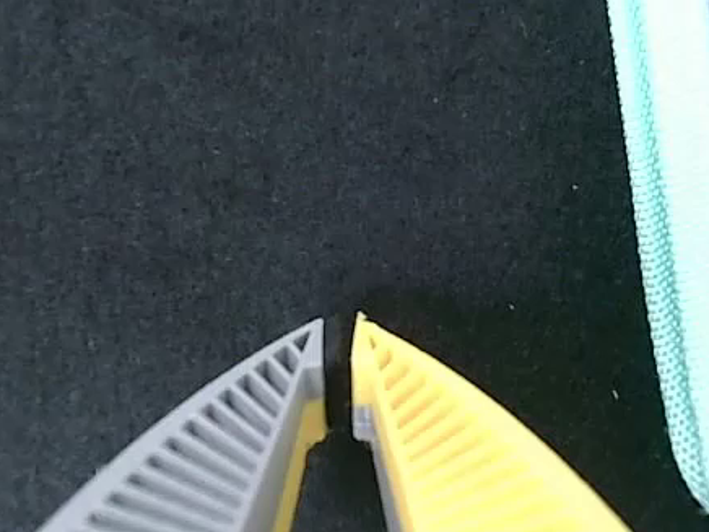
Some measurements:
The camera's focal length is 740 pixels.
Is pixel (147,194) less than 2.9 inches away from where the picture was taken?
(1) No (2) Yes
1
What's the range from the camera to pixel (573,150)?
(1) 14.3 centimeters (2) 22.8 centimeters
1
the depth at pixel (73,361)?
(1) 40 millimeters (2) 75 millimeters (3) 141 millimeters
3
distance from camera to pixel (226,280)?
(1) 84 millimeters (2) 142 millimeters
2
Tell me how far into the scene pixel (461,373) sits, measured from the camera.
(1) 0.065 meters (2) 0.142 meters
2
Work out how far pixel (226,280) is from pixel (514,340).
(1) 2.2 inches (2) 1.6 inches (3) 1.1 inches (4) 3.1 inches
1
